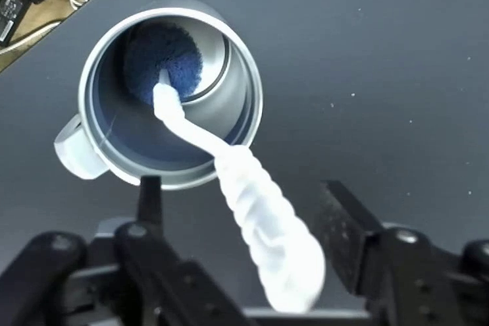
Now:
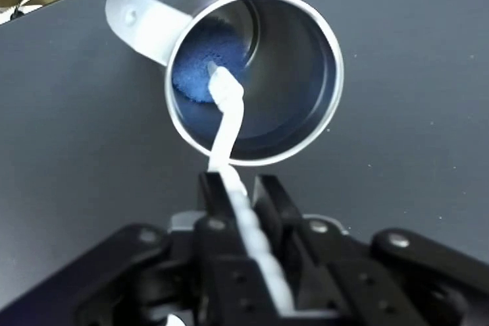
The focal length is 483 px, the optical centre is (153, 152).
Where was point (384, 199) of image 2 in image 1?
[438, 154]
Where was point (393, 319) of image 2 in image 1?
on the gripper
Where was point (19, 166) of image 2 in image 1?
[49, 206]
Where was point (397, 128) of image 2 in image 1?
[429, 73]
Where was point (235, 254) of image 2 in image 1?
on the gripper
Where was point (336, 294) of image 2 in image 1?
on the gripper
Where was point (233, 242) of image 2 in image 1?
on the gripper
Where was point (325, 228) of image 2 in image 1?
on the gripper
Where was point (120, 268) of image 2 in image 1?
on the gripper
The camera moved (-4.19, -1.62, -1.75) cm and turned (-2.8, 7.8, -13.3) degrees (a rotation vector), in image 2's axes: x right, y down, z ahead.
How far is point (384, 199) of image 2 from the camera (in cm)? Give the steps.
Match in image 1: (438, 154)
Lens distortion: small
Corrected for the turn = (438, 154) rotated by (2.8, -7.8, 13.3) degrees = (351, 185)
Shift in x = 351 - 384 = -33 px
Pixels from centre = 351 - 153 = 198 px
Depth = (focal length * move right - pixels from centre * move ahead) / shift = (483 * (-4.19) - 198 * (-1.75)) / (-33) = (-2023.77 - (-346.5)) / (-33) = -1677.27 / (-33) = 50.8 cm
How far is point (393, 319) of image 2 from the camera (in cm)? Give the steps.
Match in image 1: it moves with the camera, so can't triangulate
Depth ≈ 8.6 cm
